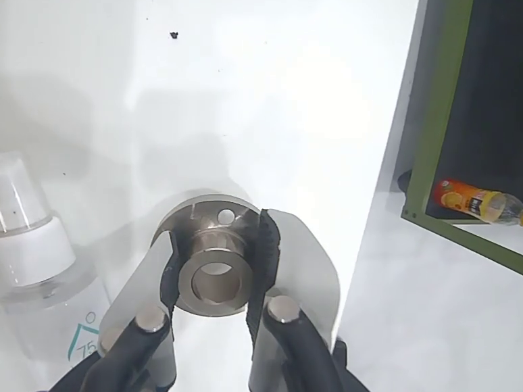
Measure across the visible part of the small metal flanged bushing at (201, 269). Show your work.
Actual span ≈ 4.8 cm
Edges: (196, 314), (210, 195)
Apparent span = √((210 − 196)² + (314 − 195)²) = 120 px
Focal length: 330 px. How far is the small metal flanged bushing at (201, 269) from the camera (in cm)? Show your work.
Depth = focal length × actual span / apparent span = 330 × 4.8 / 120 = 13.2 cm
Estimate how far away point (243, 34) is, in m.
0.123
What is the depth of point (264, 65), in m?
0.128
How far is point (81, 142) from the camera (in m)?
0.131
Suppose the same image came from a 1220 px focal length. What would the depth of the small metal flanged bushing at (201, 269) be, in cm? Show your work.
Depth = focal length × actual span / apparent span = 1220 × 4.8 / 120 = 48.8 cm
